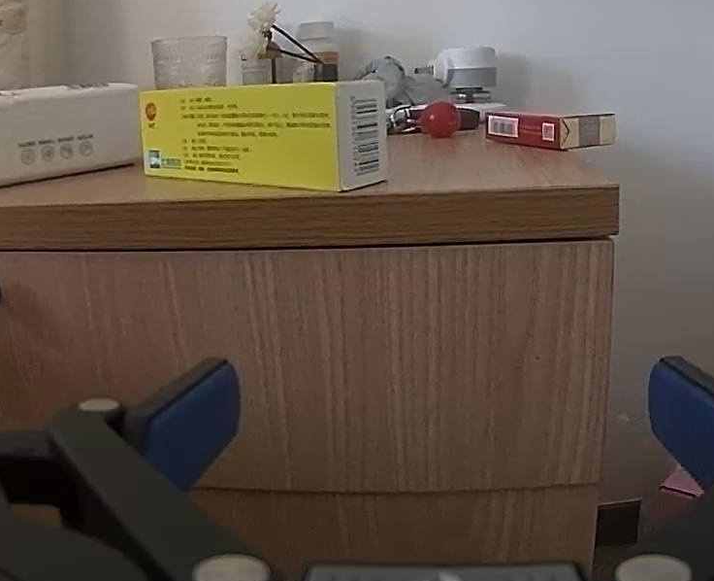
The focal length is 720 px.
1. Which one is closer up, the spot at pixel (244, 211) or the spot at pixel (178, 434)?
The spot at pixel (178, 434) is the nearer one.
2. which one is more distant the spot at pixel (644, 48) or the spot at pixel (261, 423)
That would be the spot at pixel (644, 48).
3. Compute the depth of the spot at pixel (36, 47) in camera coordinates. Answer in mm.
The spot at pixel (36, 47) sits about 681 millimetres away.
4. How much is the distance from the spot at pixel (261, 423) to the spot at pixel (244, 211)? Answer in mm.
Best guess: 116 millimetres.
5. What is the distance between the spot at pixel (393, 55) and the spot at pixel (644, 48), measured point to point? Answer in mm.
The distance is about 282 millimetres.
